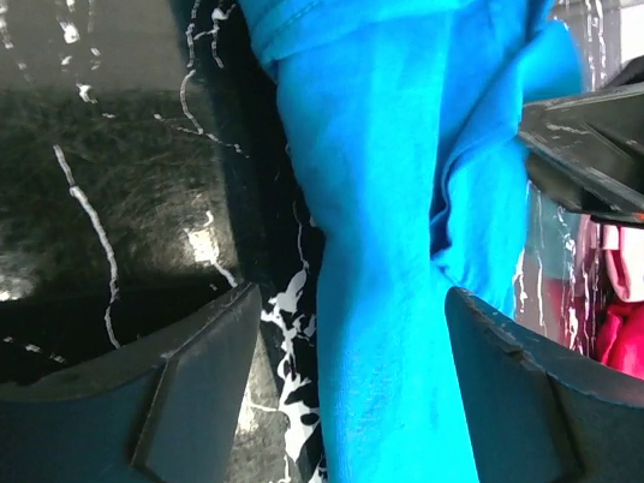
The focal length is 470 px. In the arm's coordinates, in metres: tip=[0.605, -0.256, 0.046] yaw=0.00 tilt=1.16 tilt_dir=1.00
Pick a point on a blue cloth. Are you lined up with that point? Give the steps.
Blue cloth: at (405, 52)
Spot straight below the gripper: (334, 293)
Error right in the picture ≈ 0.012 m
Error up in the picture ≈ 0.079 m
Picture right, in the arm's axes = (cos(yaw), sin(yaw)) = (cos(0.00), sin(0.00)) = (1.000, 0.000)
Picture up, in the arm's axes = (-sin(yaw), cos(yaw)) = (0.000, 1.000)
Move = error right × picture right + error up × picture up = 0.012 × (1.000, 0.000) + 0.079 × (0.000, 1.000) = (0.012, 0.079) m
New position = tip + move = (0.605, -0.256) + (0.012, 0.079) = (0.617, -0.177) m
Length of the move = √(0.012² + 0.079²) = 0.080 m
Lined up (within 0.02 m)? 0.080 ≥ 0.02, so no
